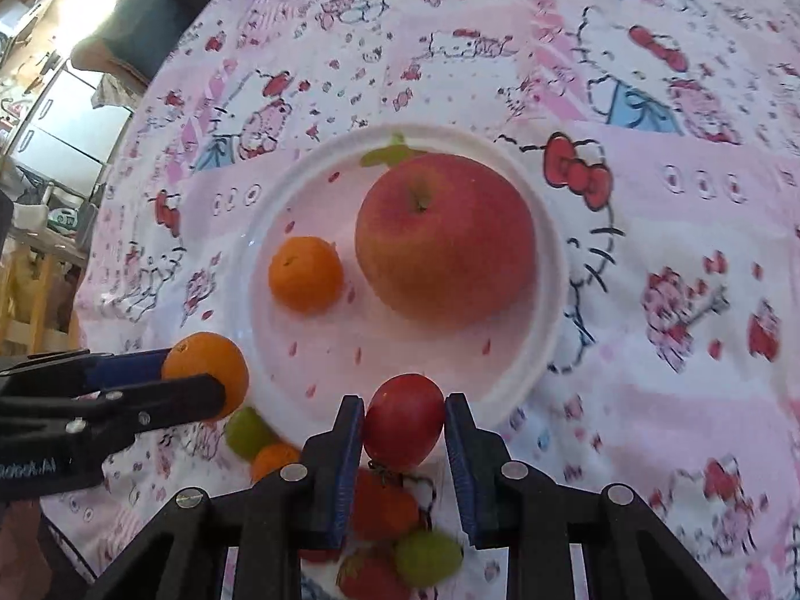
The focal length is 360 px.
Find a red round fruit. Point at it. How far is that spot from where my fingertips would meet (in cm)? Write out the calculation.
Where the fingertips would meet: at (406, 413), depth: about 12.9 cm
Red round fruit: at (403, 425), depth: about 11.5 cm
Ahead = object depth - fingertip depth = 11.5 - 12.9 = -1.4 cm
Right of the fingertips: about -0.1 cm
Down from the fingertips: about 0.0 cm
Distance = sqrt(ahead^2 + right^2 + down^2) = sqrt((-1.4)^2 + (-0.1)^2 + 0.0^2) = 1.4 cm
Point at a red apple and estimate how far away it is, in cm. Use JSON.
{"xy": [445, 240], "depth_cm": 12.6}
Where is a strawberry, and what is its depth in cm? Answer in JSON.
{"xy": [368, 577], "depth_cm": 13.3}
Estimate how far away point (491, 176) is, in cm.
13.5
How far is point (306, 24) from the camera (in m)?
0.273
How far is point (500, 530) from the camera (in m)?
0.064
